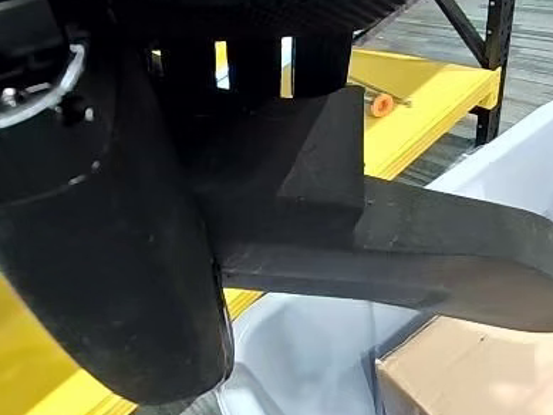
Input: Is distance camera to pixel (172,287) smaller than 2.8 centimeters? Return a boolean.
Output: false
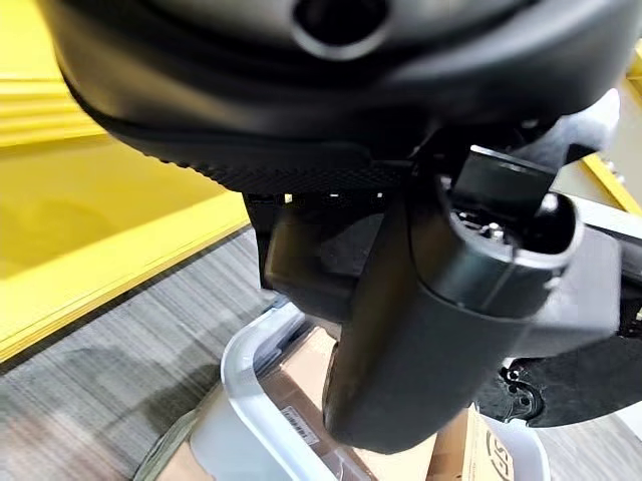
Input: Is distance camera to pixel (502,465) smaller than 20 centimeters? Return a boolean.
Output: false
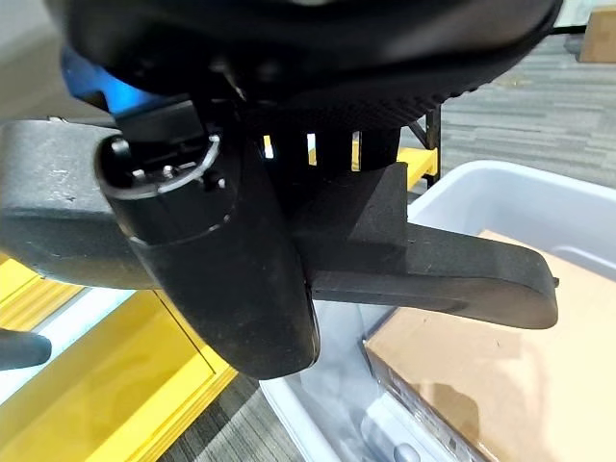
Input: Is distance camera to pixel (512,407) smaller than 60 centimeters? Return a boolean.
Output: true
